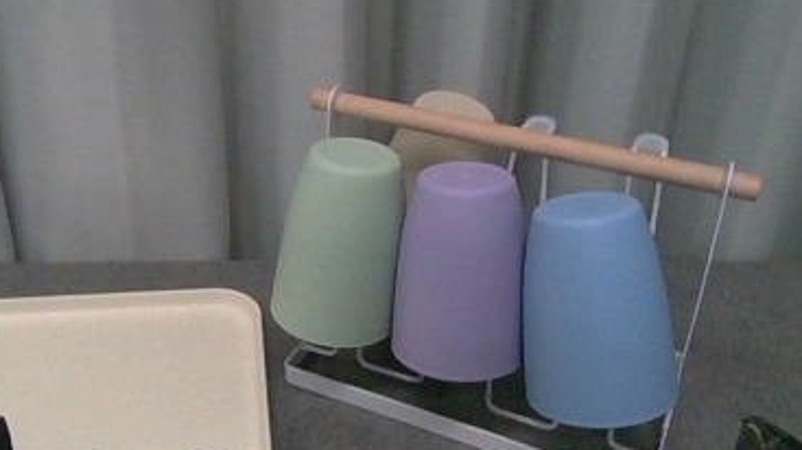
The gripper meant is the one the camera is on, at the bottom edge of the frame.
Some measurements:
Operator: Report the distance the blue cup located at (597, 320) lies ahead of the fingertips along the gripper's heading. Give it in cm. Return JSON.
Robot: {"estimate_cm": 26.9}
Operator: How far should the end effector advance along its axis to be level with the purple cup located at (455, 326)? Give it in cm. Return JSON.
Robot: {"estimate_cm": 30.0}
Operator: For alignment with the blue cup located at (597, 320), would you move the gripper left or right? Return JSON.
Robot: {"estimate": "right"}
Operator: Is the purple cup located at (455, 326) sitting left or right of the fingertips? Return JSON.
Robot: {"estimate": "right"}
Operator: Say how far the tool tip is from the cup rack located at (490, 418). Give it in cm. Return JSON.
Robot: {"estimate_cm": 43.6}
Operator: What's the approach distance from the fingertips to the green cup located at (335, 271)? Give it in cm. Return JSON.
Robot: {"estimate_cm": 33.6}
